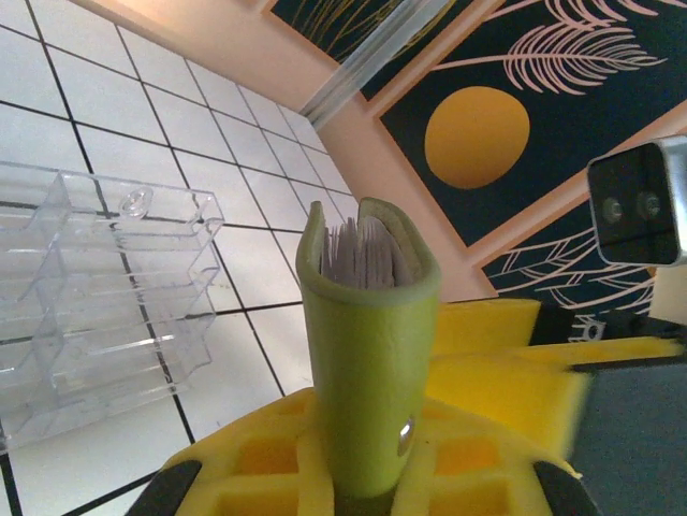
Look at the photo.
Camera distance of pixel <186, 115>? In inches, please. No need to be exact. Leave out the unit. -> 20
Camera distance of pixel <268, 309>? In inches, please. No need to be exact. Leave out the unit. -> 17
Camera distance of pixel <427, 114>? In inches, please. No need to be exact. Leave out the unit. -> 31
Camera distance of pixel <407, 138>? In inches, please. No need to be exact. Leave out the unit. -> 31
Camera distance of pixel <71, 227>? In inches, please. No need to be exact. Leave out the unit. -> 12
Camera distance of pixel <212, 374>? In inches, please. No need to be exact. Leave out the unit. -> 13
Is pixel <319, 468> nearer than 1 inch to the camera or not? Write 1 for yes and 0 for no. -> 0
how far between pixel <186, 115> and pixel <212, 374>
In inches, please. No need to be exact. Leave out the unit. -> 13
